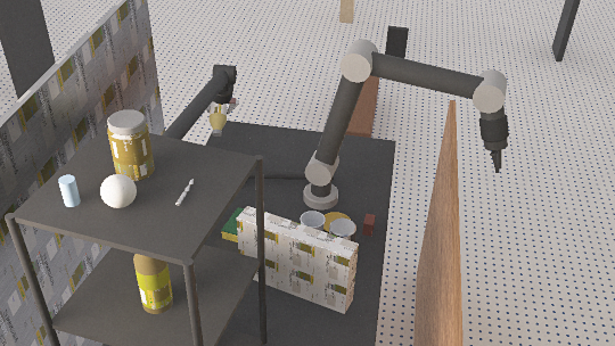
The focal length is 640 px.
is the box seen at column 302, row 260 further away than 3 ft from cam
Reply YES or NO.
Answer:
YES.
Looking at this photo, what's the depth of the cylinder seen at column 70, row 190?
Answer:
About 3.5 ft.
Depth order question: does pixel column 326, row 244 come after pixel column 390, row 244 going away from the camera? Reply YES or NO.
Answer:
NO.
